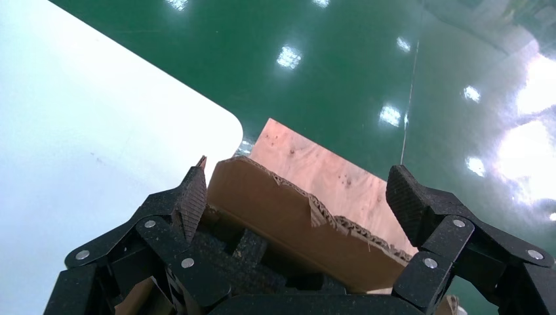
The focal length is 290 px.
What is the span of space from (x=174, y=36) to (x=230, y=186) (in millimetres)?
398

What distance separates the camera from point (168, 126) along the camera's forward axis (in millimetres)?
493

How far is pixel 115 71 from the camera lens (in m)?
0.501

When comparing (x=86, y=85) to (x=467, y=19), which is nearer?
(x=86, y=85)

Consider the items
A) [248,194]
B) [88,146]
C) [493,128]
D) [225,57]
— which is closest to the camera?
[248,194]

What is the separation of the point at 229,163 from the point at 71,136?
1.001ft

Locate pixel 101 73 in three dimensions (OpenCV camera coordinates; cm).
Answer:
(-31.0, -15.0, 49.2)

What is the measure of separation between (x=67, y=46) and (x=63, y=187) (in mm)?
255

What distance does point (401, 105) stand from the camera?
70.6 centimetres

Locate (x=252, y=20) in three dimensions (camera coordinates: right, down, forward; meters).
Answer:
(-0.062, -0.319, 0.650)

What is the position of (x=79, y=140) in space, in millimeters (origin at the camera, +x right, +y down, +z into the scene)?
(-313, -32, 443)

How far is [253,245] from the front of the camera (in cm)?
40.5

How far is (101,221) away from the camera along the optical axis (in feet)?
1.357

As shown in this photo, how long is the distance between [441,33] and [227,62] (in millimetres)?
672

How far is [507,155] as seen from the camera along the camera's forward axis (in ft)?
2.504

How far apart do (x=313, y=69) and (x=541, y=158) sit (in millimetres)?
706

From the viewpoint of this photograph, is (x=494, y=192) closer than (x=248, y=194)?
No

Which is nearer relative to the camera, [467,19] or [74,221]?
[74,221]

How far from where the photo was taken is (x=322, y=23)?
0.714 m

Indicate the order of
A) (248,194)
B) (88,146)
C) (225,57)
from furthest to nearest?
(225,57)
(88,146)
(248,194)

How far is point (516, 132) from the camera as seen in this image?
31.70 inches

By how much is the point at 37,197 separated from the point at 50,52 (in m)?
0.251

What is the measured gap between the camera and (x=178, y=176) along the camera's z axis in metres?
0.467
